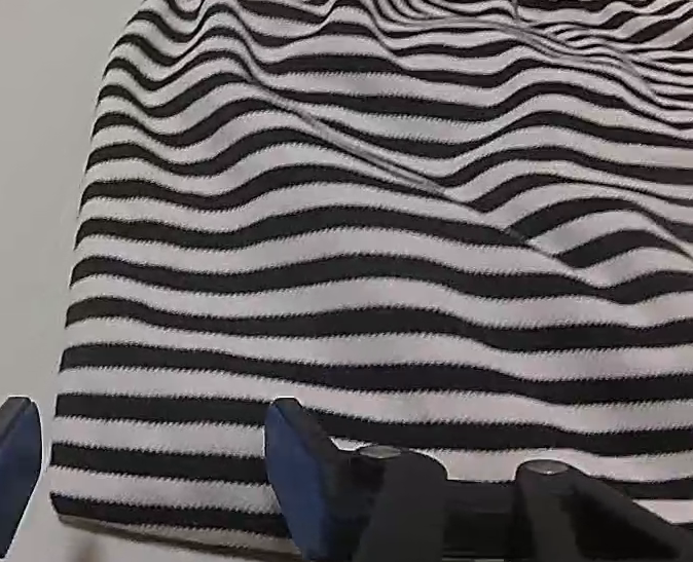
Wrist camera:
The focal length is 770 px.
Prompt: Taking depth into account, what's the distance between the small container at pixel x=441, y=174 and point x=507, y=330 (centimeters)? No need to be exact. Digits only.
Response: No small container visible.

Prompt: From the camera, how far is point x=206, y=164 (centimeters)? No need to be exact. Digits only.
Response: 25

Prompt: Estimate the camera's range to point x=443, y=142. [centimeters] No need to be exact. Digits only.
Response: 28

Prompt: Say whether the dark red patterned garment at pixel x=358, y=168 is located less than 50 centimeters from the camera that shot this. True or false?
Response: Not visible.

